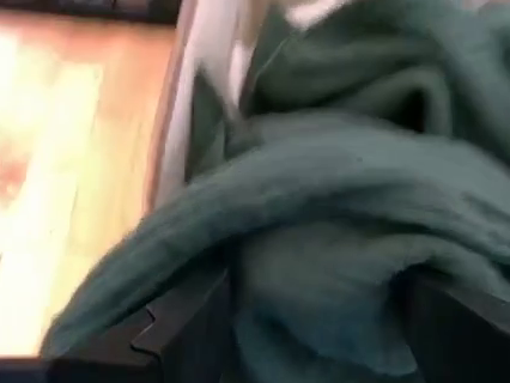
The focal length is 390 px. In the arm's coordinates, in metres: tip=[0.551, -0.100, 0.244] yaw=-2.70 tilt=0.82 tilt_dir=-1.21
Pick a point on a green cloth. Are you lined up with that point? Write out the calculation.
Green cloth: at (329, 239)
Going straight down, the gripper lands at: (316, 281)
Offset right in the picture: about 0.000 m
Offset up in the picture: about 0.005 m
Picture right, in the arm's axes = (cos(yaw), sin(yaw)) = (cos(-2.70), sin(-2.70)) = (-0.904, -0.427)
Picture up, in the arm's axes = (-sin(yaw), cos(yaw)) = (0.427, -0.904)
Move = offset right * picture right + offset up * picture up = 0.000 * (-0.904, -0.427) + 0.005 * (0.427, -0.904) = (0.002, -0.005) m
Target = tip + move = (0.551, -0.100) + (0.002, -0.005) = (0.553, -0.105) m
Length of the move = sqrt(0.002^2 + (-0.005)^2) = 0.005 m
Lined up (within 0.02 m)? 0.005 < 0.02, so yes
